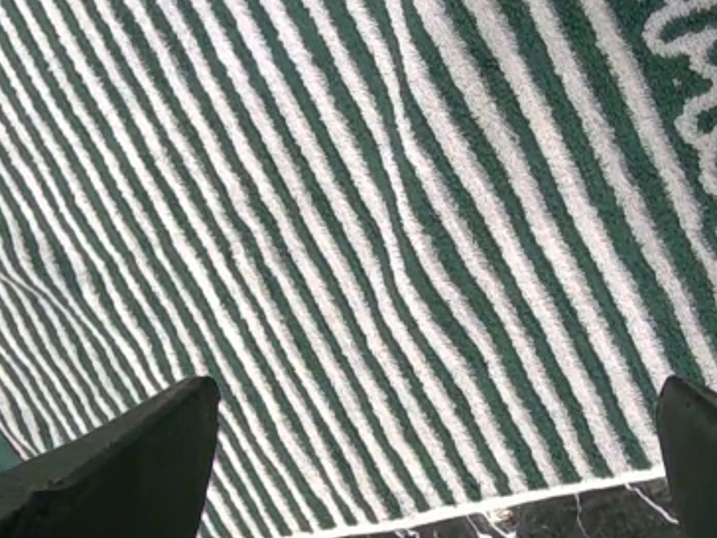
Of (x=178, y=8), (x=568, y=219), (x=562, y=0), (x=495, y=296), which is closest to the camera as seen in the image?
(x=562, y=0)

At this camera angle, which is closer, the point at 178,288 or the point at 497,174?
the point at 497,174

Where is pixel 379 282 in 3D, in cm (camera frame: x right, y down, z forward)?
(0.9, 0.6, 32.6)

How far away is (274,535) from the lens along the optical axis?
0.428 m

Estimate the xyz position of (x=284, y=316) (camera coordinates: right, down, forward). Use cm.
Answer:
(-3.3, 2.2, 36.3)

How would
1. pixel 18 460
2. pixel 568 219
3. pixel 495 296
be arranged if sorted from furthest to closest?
pixel 18 460
pixel 495 296
pixel 568 219

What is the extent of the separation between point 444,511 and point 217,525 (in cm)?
15.9

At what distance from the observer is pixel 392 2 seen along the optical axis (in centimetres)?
27.8

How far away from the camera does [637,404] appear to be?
0.279m

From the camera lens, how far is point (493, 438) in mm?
323

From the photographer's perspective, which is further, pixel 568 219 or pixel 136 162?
pixel 136 162

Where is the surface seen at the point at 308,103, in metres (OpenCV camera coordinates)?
(-0.019, -0.066, 0.314)

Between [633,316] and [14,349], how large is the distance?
38.6cm

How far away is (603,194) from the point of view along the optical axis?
26.0cm

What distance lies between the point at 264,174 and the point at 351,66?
67 millimetres

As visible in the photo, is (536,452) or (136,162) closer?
(536,452)

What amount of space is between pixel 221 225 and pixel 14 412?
0.835 ft

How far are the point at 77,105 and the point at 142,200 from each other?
0.177ft

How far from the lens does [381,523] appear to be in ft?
1.243

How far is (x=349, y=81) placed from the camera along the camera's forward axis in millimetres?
300

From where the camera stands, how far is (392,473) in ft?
1.188

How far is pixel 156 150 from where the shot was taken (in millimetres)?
368

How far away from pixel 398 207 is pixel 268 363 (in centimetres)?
11.7
